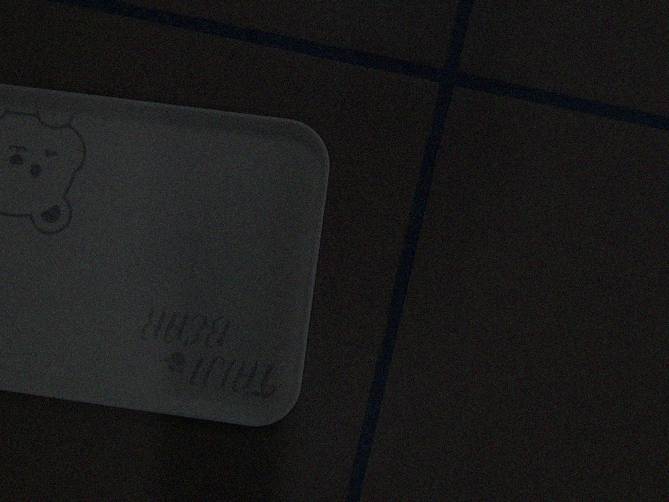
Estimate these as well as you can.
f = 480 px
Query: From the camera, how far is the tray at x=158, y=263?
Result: About 36.1 cm from the camera.
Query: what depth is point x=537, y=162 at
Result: It's roughly 35.4 cm from the lens.
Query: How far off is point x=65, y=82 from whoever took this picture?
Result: It's 36.1 cm away.
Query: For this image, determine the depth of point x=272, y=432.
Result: Around 36.1 cm.
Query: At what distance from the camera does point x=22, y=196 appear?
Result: Around 36.2 cm.
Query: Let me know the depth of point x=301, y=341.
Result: Depth: 35.8 cm.
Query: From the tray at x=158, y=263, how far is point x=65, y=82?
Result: About 15.3 cm.
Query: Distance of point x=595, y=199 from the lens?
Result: Depth: 35.4 cm.
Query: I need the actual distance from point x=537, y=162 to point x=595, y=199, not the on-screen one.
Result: Just about 5.0 cm.
